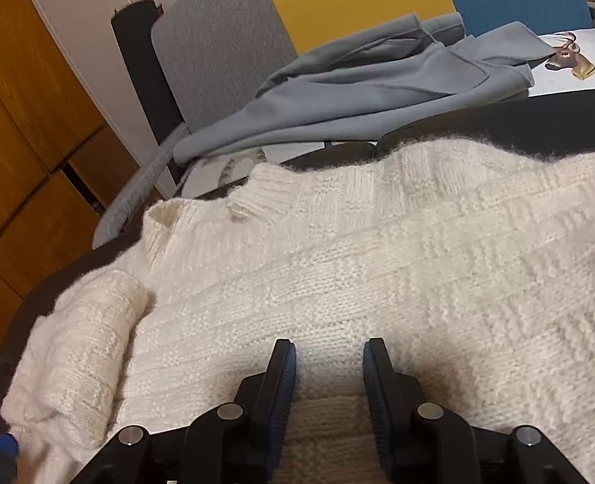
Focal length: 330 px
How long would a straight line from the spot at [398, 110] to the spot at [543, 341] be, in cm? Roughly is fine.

47 cm

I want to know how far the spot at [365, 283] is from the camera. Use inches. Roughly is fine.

5 in

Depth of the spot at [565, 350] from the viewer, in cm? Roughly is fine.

8 cm

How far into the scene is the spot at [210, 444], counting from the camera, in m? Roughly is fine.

0.06 m

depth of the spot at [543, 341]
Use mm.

83 mm

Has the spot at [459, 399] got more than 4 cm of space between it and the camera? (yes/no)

yes

